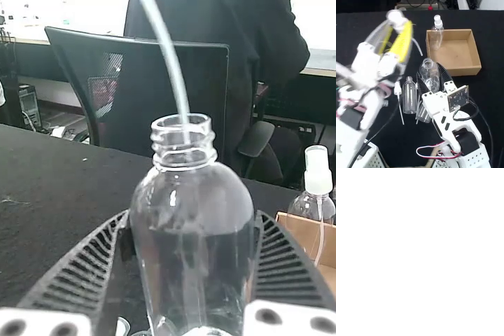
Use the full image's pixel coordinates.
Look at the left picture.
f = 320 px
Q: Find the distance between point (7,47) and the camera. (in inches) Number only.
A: 83.6
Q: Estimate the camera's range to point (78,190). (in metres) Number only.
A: 0.496
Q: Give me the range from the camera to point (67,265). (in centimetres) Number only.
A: 11.5
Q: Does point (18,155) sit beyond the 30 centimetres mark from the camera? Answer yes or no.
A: Yes
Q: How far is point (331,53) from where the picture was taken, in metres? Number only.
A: 1.532
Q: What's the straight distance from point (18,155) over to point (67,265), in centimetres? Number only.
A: 53.1
